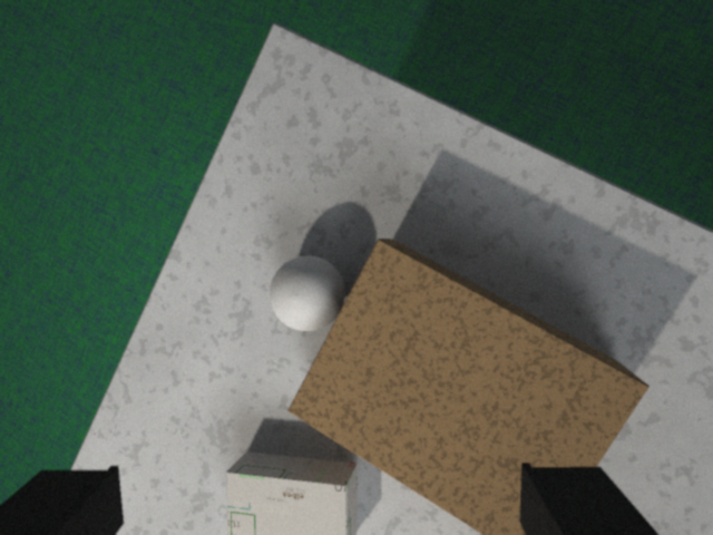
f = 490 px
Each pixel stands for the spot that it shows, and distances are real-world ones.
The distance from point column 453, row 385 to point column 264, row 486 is 6.2 inches.
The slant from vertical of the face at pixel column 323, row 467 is 0°.
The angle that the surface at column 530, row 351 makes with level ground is 0°.
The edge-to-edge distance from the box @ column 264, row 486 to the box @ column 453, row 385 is 1.3 inches.
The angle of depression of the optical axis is 77°.
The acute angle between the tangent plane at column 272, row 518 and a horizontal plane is 0°.
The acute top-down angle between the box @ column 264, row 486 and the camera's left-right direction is 0°.
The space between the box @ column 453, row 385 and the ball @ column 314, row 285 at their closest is 0.2 inches.
